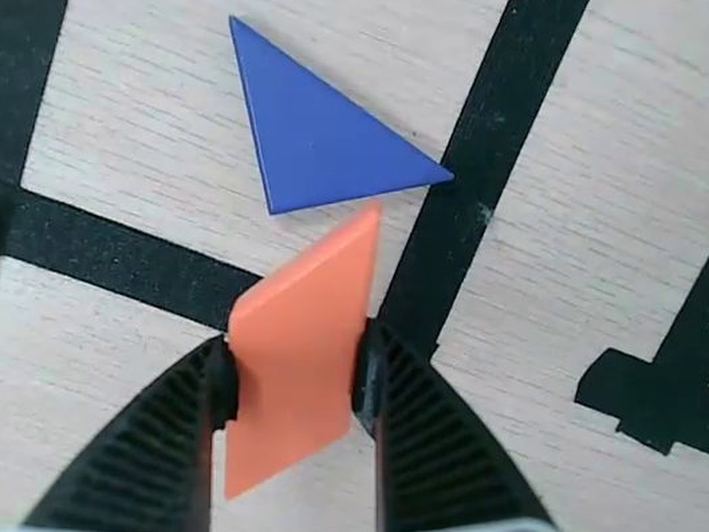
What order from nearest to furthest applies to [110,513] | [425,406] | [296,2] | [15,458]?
[110,513] < [425,406] < [296,2] < [15,458]

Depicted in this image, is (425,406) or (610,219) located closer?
(425,406)

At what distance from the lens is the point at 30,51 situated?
5.79 inches

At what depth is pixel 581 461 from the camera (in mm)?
182

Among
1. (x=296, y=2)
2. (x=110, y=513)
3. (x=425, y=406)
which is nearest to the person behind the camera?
(x=110, y=513)

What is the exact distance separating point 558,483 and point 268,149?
128 millimetres

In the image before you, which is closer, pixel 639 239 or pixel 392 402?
pixel 392 402

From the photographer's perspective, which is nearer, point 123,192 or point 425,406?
point 425,406

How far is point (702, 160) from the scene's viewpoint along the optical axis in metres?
0.165

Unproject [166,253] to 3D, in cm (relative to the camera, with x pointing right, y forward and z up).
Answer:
(-5.0, 16.0, 0.3)

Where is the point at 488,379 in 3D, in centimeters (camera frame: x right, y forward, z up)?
(3.8, 17.5, -3.2)

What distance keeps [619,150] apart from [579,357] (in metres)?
0.057

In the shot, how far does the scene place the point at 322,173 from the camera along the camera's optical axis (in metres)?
0.151

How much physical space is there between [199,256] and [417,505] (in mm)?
98

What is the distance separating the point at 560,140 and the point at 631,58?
26 millimetres

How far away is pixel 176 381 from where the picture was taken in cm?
10.9

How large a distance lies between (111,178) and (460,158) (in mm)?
90

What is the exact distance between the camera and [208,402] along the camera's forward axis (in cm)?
10.8

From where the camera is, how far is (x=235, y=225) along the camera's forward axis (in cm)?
16.0

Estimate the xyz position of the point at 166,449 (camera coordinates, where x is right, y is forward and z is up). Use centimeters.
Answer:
(-2.9, 9.4, -2.9)

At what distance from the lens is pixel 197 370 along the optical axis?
0.114m

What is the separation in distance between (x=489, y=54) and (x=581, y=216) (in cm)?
4.9

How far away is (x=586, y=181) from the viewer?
164mm
